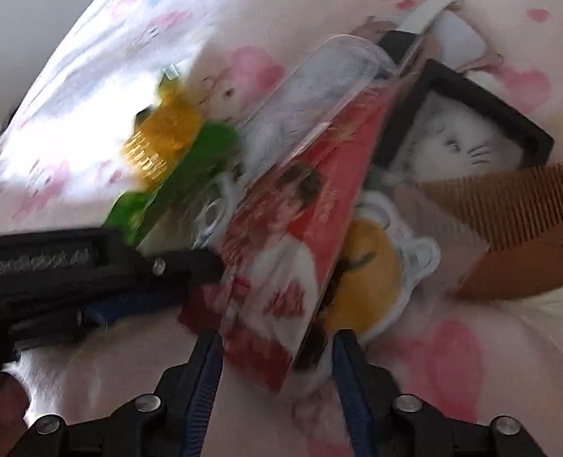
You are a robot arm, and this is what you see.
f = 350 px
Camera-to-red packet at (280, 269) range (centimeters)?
Close to 13.6 centimetres.
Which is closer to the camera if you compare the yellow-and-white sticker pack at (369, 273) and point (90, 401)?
The nearer one is the yellow-and-white sticker pack at (369, 273).
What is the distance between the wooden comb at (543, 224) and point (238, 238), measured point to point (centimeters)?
Somewhere around 13.3 centimetres.
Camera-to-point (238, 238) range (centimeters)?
The depth is 15.7 centimetres.
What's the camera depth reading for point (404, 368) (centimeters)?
Close to 11.6 centimetres.
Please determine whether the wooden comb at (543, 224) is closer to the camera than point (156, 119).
Yes
